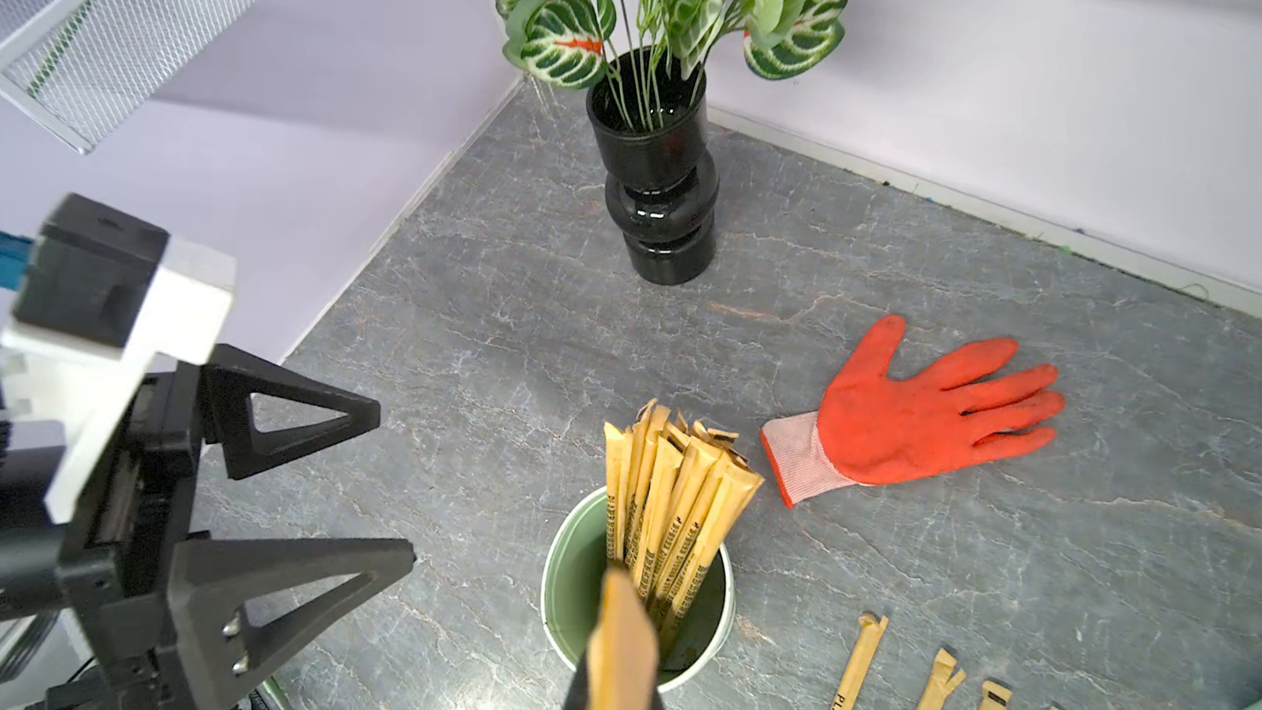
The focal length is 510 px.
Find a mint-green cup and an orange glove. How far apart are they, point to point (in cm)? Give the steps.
Mint-green cup: pixel (574, 569), depth ≈ 30.4 cm
Orange glove: pixel (933, 424), depth ≈ 40.8 cm
Gap across the image ≈ 28.9 cm
Depth gap = 40.8 − 30.4 = 10.4 cm
Straight-line distance = √(gap across the image² + depth gap²) = √(28.9² + 10.4²) = 30.7 cm
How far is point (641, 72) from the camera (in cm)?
36.9
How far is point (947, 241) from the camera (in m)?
0.47
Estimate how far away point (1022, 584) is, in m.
0.37
